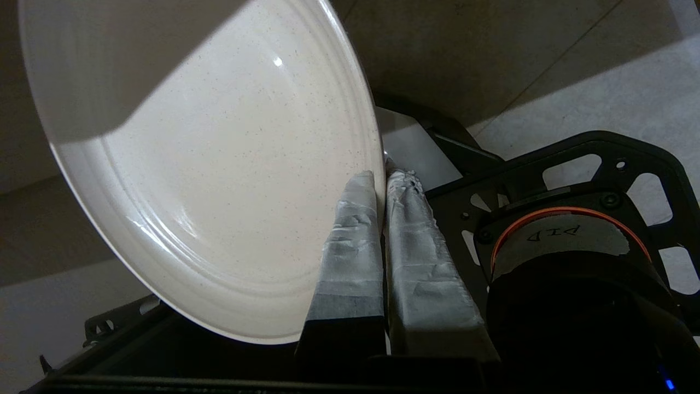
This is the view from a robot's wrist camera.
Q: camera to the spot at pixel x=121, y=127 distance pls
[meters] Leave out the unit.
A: 0.212
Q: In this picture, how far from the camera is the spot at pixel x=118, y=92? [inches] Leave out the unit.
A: 8.0
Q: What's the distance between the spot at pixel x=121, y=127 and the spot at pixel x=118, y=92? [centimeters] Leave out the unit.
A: 2.1
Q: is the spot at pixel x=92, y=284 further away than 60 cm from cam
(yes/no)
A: yes
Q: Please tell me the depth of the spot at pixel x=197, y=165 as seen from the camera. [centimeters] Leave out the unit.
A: 21.3
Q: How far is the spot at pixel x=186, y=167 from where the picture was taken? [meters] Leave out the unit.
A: 0.215
